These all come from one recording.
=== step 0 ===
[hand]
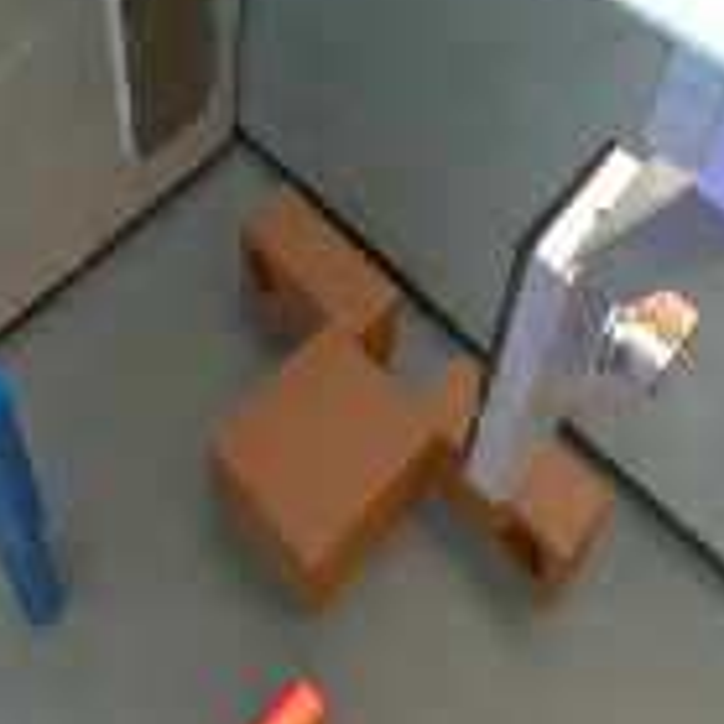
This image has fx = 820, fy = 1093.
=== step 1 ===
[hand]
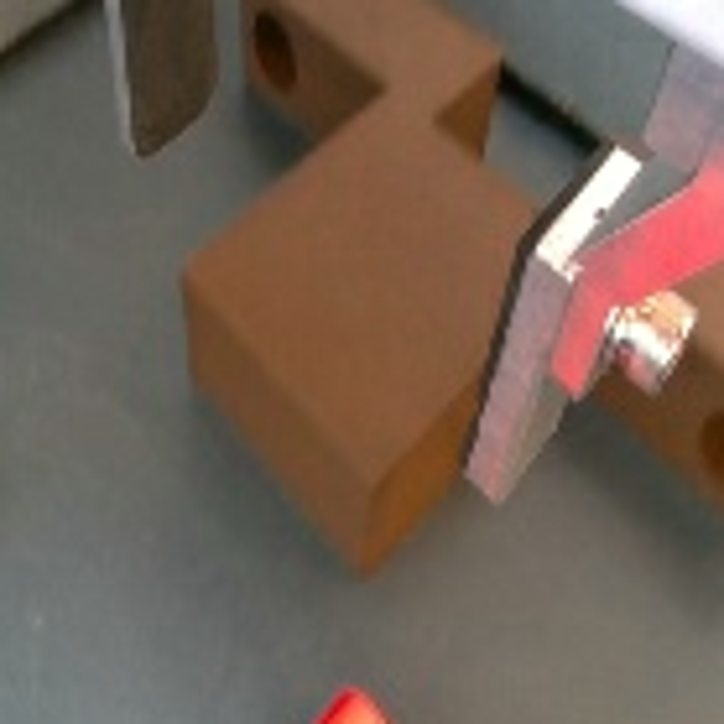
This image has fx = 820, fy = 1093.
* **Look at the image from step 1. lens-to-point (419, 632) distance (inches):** 6.9
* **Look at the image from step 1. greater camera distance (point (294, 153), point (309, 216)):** point (294, 153)
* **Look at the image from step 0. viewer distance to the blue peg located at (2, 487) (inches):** 9.4
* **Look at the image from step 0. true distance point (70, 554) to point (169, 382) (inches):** 3.0
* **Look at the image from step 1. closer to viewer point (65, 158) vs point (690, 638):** point (690, 638)
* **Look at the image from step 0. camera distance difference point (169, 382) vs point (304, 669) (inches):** 2.3
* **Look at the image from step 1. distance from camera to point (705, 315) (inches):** 7.2
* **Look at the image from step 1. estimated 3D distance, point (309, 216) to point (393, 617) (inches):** 2.8
